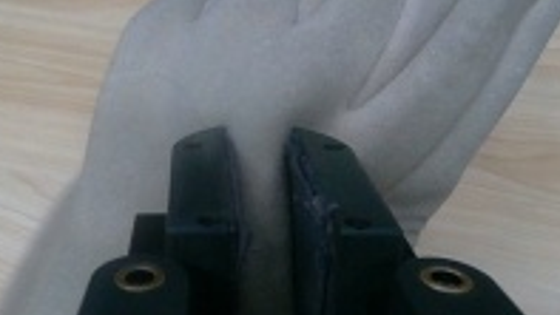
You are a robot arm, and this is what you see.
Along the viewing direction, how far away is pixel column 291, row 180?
10.1 cm

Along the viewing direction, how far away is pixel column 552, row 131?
27.3 cm

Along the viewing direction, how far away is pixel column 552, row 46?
30.1 cm

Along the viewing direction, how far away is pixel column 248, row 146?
11.4 cm

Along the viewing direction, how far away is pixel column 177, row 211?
7.8 cm

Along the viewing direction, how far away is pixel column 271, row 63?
12.3 cm

